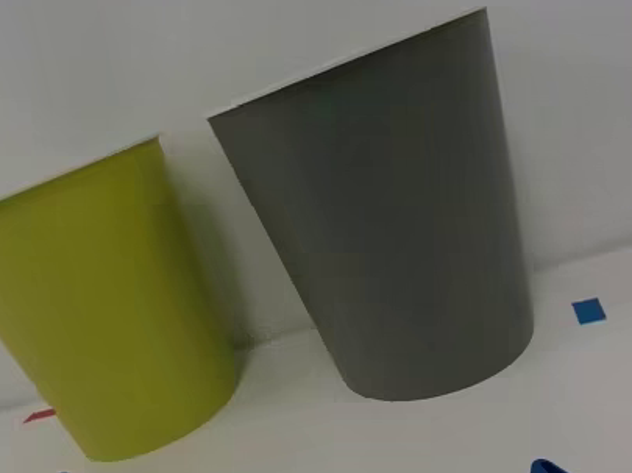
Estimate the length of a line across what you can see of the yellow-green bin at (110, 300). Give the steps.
Actual size ≈ 16.1 cm
Opposite edges: (11, 352), (200, 274)
Size in the image = sqrt((200 - 11)^2 + (352 - 274)^2) = 204 px
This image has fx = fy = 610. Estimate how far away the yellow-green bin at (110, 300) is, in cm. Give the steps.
Distance = focal length * actual size / size in the image = 610 * 16.1 / 204 = 48.1 cm
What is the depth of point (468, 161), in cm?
37.0
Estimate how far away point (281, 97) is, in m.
0.340
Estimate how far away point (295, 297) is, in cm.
62.6
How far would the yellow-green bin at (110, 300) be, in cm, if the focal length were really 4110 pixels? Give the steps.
Distance = focal length * actual size / size in the image = 4110 * 16.1 / 204 = 324.4 cm
